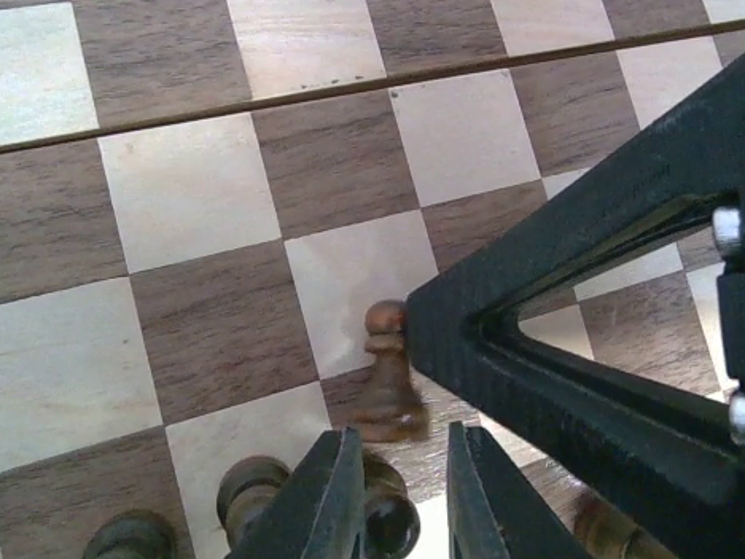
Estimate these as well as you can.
TCP vertical move in camera frame for the dark pawn near [129, 558] - down
lateral correction for the dark pawn near [129, 558] - left
